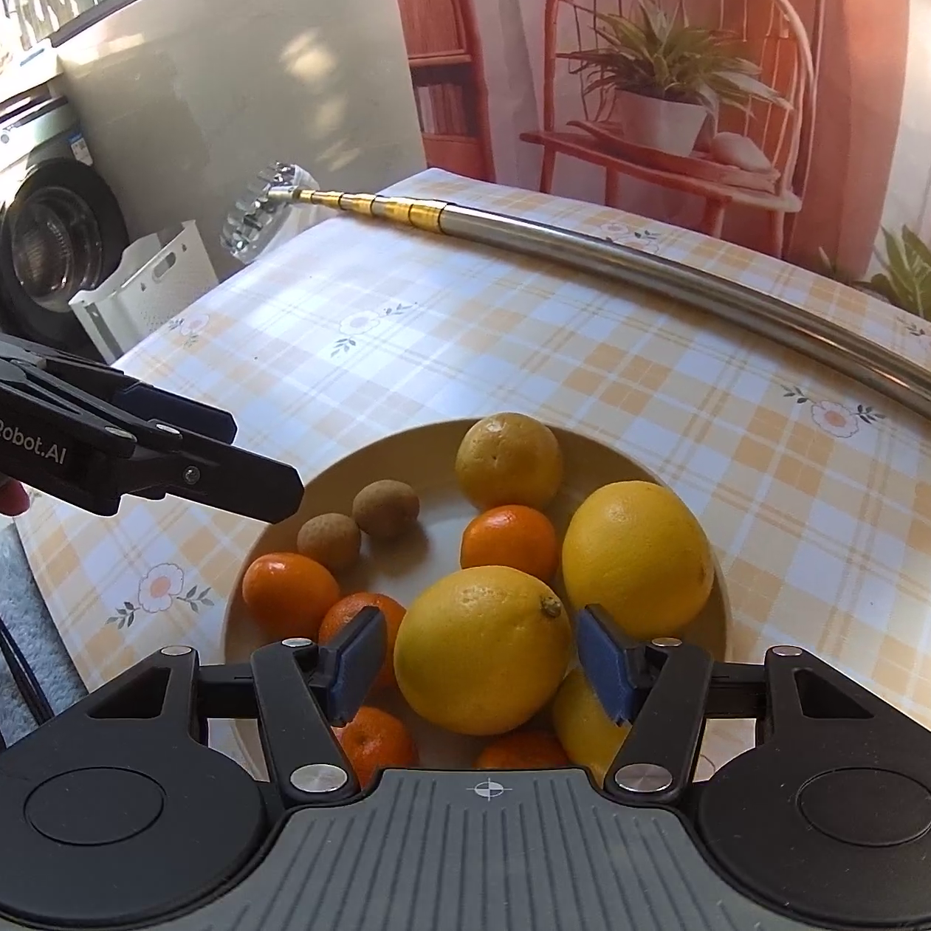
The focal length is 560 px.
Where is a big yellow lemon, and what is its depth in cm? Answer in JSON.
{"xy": [481, 653], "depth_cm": 13.9}
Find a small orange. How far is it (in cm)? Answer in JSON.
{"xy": [288, 592], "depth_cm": 20.2}
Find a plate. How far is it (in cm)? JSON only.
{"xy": [399, 569], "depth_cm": 24.0}
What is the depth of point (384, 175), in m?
1.199
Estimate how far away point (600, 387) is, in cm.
30.8
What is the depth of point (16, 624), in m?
0.250
